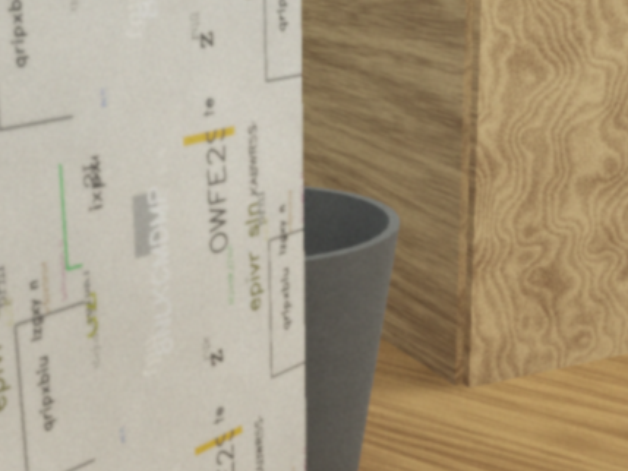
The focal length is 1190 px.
Input: Of pixel (141, 113) and pixel (375, 345), which lies nearer to the camera?
Output: pixel (141, 113)
Input: What depth would a depth sensor at the camera report for pixel (84, 76)? No need to be exact.
Output: 9 in
Input: Which is closer to the camera if you compare pixel (176, 110) and pixel (382, 168)?
Output: pixel (176, 110)
Input: 10 in — is pixel (624, 147) closer than that to the camera? Yes or no?
Output: no
Input: Please tell me the depth of pixel (308, 297) as seen from the camera. No need to be exact.
Output: 12 in
Input: If you stretched a string from pixel (382, 168) straight to pixel (308, 297), how long would it be? No need to be exact.
Output: 7 in
